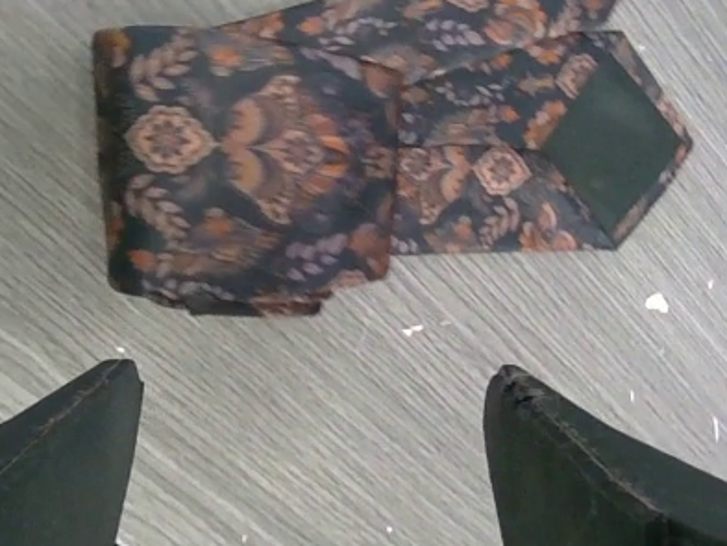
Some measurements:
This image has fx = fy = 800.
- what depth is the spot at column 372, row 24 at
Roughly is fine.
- Somewhere near 252 mm.
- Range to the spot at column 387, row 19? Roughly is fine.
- It's about 254 mm away.
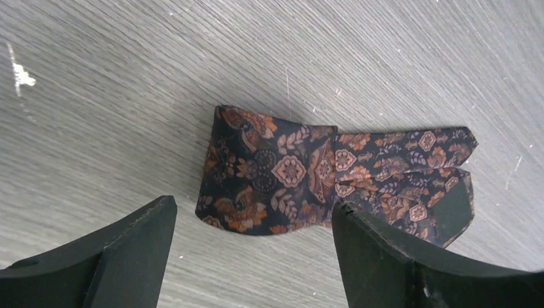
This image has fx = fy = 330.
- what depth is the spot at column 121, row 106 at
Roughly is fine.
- Somewhere near 172 mm.
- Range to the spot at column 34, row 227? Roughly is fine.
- It's about 162 mm away.
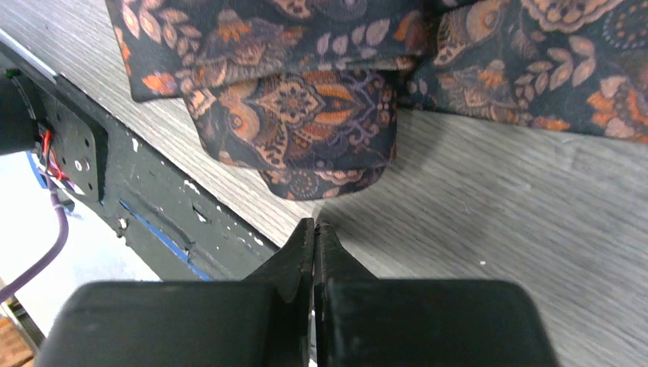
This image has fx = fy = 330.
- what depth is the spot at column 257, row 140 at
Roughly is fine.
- Somewhere near 91 mm.
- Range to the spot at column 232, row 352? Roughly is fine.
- It's about 30 mm away.
